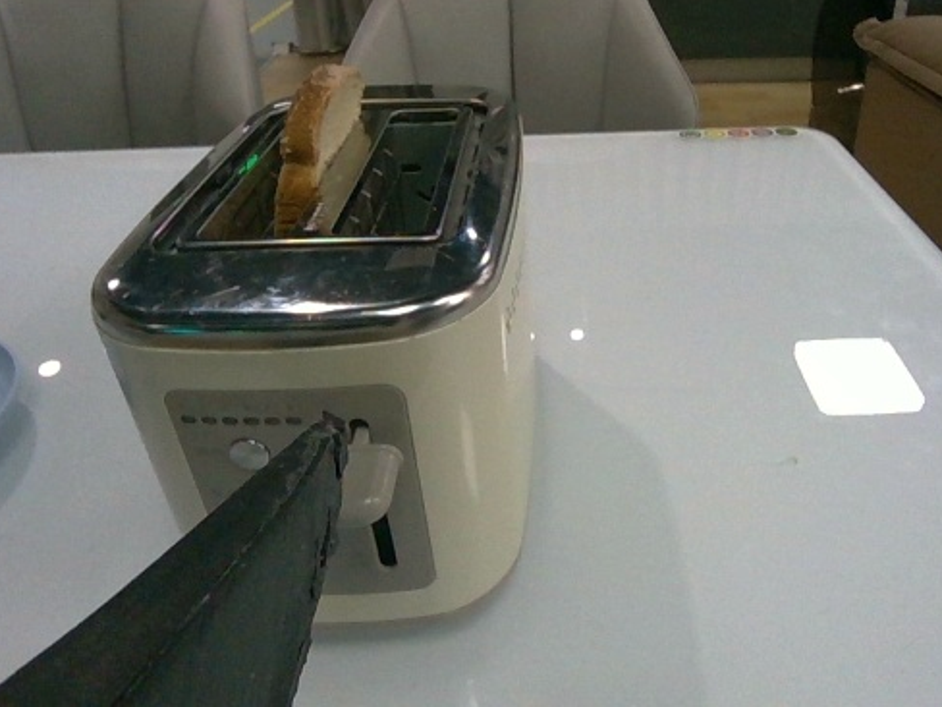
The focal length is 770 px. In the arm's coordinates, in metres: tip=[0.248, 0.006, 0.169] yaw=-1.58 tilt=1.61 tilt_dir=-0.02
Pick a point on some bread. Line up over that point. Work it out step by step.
Bread: at (317, 145)
Spot straight below the gripper: below the image
Gap right in the image ≈ -0.117 m
Gap up in the image ≈ 0.240 m
Image right, in the arm's axes = (cos(yaw), sin(yaw)) = (cos(-1.58), sin(-1.58)) = (-0.009, -1.000)
Image up, in the arm's axes = (-sin(yaw), cos(yaw)) = (1.000, -0.009)
Move = gap right * image right + gap up * image up = -0.117 * (-0.009, -1.000) + 0.240 * (1.000, -0.009) = (0.241, 0.115) m
New position = tip + move = (0.248, 0.006) + (0.241, 0.115) = (0.489, 0.121) m
Length of the move = sqrt(0.241^2 + 0.115^2) = 0.267 m
Lined up already (within 0.02 m)? 0.267 >= 0.02, so no
